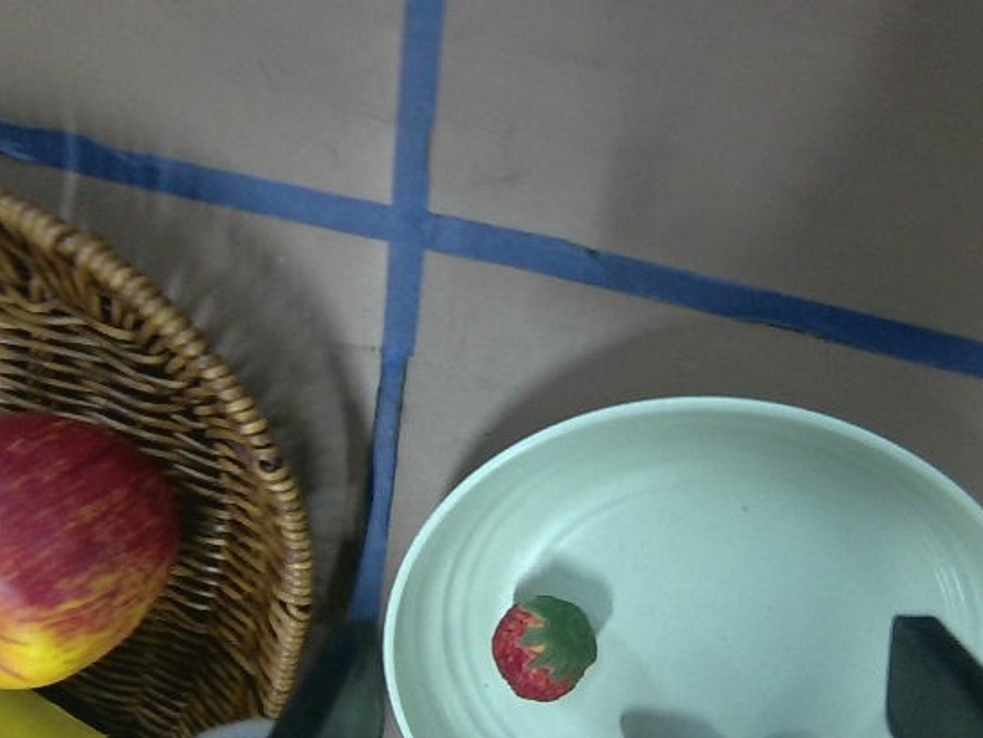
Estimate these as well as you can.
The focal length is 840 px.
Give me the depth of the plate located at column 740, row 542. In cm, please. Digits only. 24.8
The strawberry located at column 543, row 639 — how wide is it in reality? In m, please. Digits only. 0.031
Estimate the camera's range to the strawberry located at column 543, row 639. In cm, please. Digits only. 24.9
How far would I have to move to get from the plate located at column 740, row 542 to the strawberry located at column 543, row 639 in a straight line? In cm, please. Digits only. 6.5
